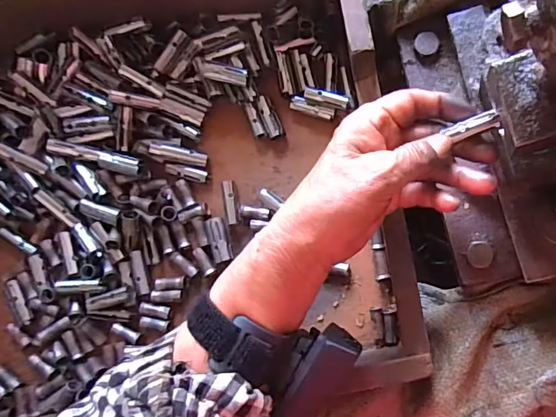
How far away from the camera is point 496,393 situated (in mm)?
333

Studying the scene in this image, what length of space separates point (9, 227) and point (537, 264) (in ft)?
1.390

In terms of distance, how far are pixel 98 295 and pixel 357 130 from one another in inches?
10.42

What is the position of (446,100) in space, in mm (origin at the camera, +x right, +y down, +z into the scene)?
(110, -70, 291)

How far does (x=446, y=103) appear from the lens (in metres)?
0.292

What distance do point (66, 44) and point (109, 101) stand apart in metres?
0.060

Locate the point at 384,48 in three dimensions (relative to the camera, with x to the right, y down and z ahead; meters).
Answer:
(0.087, -0.129, 0.371)

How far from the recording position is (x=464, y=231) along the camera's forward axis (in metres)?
0.334

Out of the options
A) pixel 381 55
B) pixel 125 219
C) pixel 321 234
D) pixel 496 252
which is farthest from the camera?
pixel 125 219

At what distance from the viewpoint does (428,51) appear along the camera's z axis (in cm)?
35.0

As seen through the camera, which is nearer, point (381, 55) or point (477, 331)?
point (477, 331)

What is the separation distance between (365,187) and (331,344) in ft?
0.334

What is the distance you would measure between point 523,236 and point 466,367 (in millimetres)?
107

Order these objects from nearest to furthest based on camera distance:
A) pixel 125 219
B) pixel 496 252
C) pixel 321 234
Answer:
pixel 321 234 < pixel 496 252 < pixel 125 219

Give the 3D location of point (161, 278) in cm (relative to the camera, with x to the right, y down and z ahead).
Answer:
(-9.1, 5.8, 42.1)

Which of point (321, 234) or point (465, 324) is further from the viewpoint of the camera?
point (465, 324)

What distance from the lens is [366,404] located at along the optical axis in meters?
0.368

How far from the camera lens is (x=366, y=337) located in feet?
1.252

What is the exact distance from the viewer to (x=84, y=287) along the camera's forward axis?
1.381ft

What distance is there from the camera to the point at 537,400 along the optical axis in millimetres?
316

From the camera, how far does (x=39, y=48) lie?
42.2 cm

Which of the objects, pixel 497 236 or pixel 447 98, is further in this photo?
pixel 497 236

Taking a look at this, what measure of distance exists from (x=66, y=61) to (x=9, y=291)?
0.196 metres
